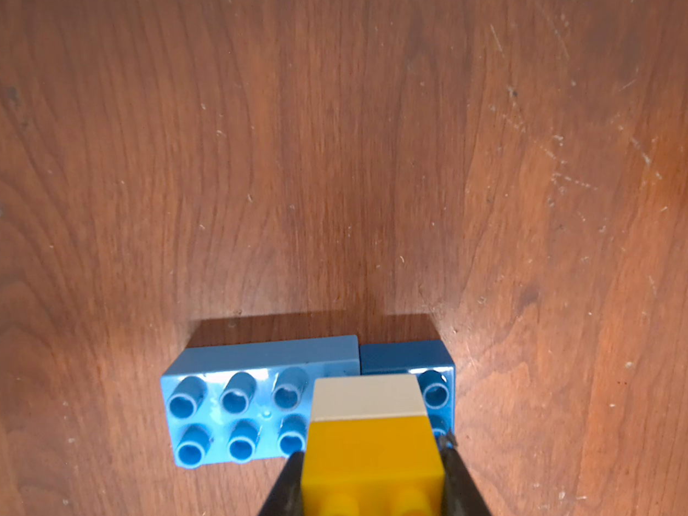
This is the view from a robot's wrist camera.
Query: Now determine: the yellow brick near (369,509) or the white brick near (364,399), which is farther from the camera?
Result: the white brick
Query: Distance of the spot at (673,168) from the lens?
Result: 0.12 m
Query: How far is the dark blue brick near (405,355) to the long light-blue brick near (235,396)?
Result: 0.06 m
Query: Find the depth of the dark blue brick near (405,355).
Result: 0.13 m
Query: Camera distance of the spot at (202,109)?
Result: 0.12 m
